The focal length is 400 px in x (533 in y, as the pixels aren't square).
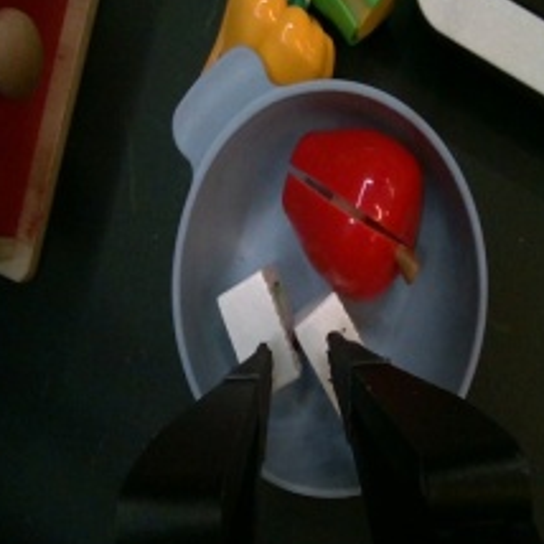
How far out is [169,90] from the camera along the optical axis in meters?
0.213

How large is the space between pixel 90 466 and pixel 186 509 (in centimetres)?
18.7

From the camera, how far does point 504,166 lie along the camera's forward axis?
0.197 metres

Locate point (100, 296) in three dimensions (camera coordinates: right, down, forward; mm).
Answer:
(-94, 10, 222)

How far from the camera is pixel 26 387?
9.06 inches

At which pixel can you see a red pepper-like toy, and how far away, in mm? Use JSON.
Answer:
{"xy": [352, 202], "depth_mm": 154}

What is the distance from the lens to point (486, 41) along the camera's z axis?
0.170 metres

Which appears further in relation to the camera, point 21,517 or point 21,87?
point 21,517

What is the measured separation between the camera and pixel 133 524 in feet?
0.227

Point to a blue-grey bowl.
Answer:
(451, 349)

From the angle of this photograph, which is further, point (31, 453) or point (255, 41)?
point (31, 453)

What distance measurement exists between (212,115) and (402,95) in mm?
101

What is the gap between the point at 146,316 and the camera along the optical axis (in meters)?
0.220

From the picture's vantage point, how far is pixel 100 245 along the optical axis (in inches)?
8.70

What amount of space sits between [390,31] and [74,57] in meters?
0.158

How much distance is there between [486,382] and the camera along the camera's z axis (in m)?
0.203

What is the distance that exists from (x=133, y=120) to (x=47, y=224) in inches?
2.54

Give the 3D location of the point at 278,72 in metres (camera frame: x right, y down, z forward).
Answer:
(0.003, -0.063, 0.170)
